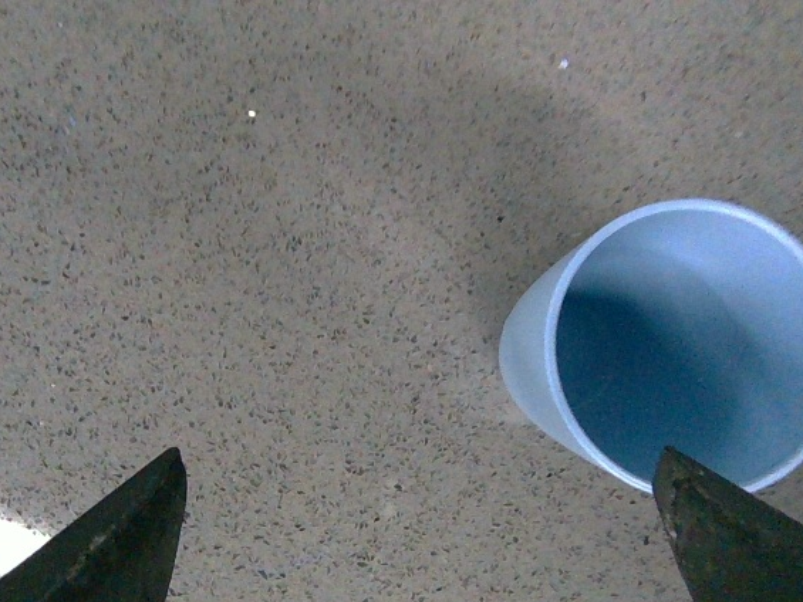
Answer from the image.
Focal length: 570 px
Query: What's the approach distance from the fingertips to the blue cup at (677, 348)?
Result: 10.0 centimeters
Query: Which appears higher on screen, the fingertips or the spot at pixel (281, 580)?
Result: The fingertips
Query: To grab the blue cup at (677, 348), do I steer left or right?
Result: Right
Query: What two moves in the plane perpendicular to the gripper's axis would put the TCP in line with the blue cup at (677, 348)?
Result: Right by 10.6 centimeters; down by 3.3 centimeters
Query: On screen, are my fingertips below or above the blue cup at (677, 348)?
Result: Below
